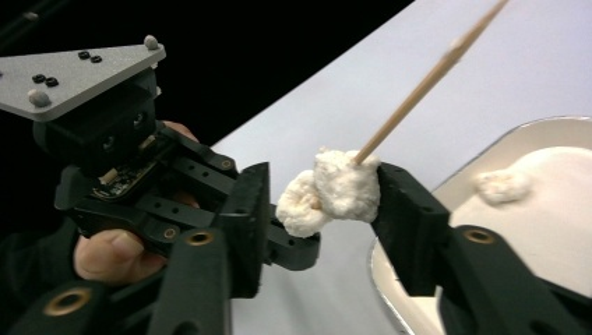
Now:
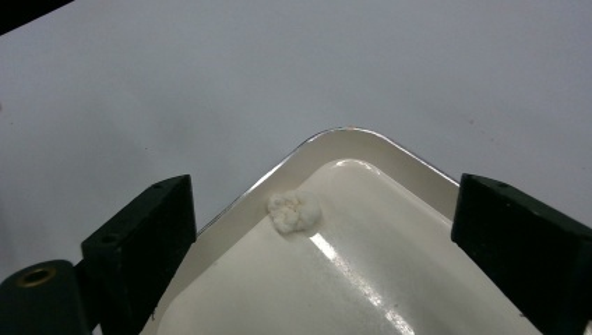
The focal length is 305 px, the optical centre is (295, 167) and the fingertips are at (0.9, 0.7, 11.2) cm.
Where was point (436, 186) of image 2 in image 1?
out of view
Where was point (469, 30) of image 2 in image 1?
out of view
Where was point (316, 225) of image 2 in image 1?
[526, 196]
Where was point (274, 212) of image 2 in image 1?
[484, 186]
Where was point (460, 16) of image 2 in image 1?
out of view
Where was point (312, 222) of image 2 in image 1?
[524, 191]
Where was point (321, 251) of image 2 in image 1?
[538, 214]
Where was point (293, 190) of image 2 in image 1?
[502, 170]
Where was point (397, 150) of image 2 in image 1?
out of view
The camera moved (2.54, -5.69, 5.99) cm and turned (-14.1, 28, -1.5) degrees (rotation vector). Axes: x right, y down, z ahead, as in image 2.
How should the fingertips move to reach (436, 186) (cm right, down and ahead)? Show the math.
Match in image 1: out of view, so can't triangulate
Estimated depth ~ 13.7 cm
Right of the camera = (x - centre x) * depth / focal length = (436 - 295) * 13.7 / 305 = 6.3 cm
Down from the camera = (y - centre y) * depth / focal length = (186 - 167) * 13.7 / 305 = 0.9 cm
Offset = (right, down, depth) - fingertips = (6.3, 0.9, 13.7) - (0.9, 0.7, 11.2) = (5.4, 0.2, 2.5) cm
Would closing now pinch that exact spot? no
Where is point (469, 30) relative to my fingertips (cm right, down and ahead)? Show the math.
Match in image 1: out of view, so can't triangulate
Estimated depth ~ 20.7 cm
Right of the camera ~ 12.0 cm
Down from the camera ~ -9.4 cm
Offset = (right, down, depth) - fingertips = (12.0, -9.4, 20.7) - (0.9, 0.7, 11.2) = (11.1, -10.1, 9.5) cm
Would closing now pinch that exact spot? no
